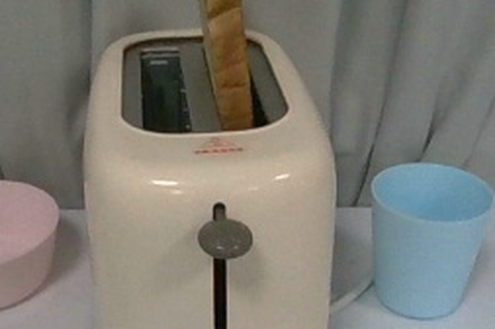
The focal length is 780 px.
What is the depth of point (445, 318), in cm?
51.8
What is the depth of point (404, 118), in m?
0.577
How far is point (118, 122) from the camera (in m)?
0.413
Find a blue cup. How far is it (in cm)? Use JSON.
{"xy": [413, 230], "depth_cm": 47.8}
